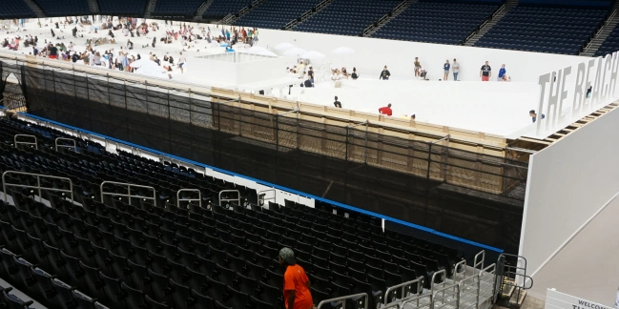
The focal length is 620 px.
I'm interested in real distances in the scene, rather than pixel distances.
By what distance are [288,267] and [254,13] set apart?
142ft

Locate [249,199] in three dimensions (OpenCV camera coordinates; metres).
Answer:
(-1.61, 1.21, 16.48)

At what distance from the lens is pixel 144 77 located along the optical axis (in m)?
21.2

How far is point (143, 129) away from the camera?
66.1ft

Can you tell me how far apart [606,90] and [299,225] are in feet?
33.8

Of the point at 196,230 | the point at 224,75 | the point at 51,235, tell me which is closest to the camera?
the point at 51,235

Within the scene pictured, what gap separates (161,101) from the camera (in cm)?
1908

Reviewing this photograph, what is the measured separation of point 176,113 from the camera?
18.8 m

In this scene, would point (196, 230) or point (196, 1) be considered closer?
point (196, 230)

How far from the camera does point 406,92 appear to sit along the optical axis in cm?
2574

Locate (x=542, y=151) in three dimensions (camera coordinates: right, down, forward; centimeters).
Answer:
(475, -7, 1271)

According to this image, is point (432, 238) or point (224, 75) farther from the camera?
point (224, 75)

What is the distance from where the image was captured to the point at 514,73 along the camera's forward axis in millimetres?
29528

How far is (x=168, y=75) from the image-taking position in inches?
1114

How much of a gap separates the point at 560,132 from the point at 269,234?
707 cm

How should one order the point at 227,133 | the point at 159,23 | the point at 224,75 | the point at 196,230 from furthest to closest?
the point at 159,23, the point at 224,75, the point at 227,133, the point at 196,230

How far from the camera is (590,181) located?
15.8m

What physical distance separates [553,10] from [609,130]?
22977mm

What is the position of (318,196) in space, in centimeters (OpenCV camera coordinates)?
(22, 112, 1629)

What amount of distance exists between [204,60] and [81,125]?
7.97 meters

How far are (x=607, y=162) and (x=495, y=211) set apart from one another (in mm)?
5410

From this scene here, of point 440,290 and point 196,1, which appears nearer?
point 440,290

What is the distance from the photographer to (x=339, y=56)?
1399 inches
